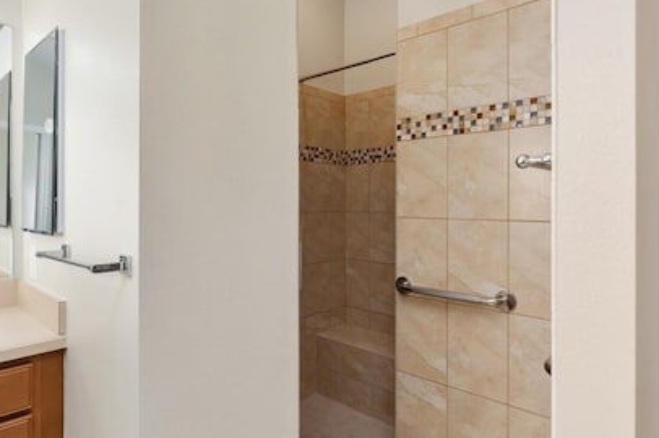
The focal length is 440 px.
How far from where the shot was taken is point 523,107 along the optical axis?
4.99 ft

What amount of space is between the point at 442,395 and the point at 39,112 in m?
1.88

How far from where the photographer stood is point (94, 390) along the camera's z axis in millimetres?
1255

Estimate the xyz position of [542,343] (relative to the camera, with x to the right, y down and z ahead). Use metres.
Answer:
(0.74, 0.43, 1.50)

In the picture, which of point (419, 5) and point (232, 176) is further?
point (419, 5)

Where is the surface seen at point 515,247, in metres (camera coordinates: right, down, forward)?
(0.68, 0.10, 1.56)

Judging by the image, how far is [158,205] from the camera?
1039 mm

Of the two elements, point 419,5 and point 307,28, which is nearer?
point 419,5

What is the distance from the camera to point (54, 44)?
1457 millimetres

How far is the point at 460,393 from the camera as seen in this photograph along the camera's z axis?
5.71 ft

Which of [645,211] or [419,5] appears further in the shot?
[419,5]

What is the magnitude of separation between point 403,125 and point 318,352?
1787mm

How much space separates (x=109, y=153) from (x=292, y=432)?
94 centimetres

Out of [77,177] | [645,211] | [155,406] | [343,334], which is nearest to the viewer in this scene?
[645,211]

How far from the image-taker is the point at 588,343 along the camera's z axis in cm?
75

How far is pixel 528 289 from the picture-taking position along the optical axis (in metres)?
1.53

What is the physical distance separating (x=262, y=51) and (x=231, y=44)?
92 mm

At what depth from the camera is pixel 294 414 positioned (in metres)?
1.31

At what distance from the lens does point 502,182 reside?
1.59m

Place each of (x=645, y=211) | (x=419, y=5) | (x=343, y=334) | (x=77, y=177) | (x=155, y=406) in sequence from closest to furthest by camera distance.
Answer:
(x=645, y=211) < (x=155, y=406) < (x=77, y=177) < (x=419, y=5) < (x=343, y=334)

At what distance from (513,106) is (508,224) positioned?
16.9 inches

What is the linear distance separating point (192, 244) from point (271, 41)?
0.60m

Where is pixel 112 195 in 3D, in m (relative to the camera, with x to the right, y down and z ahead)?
(-0.55, -0.06, 1.13)
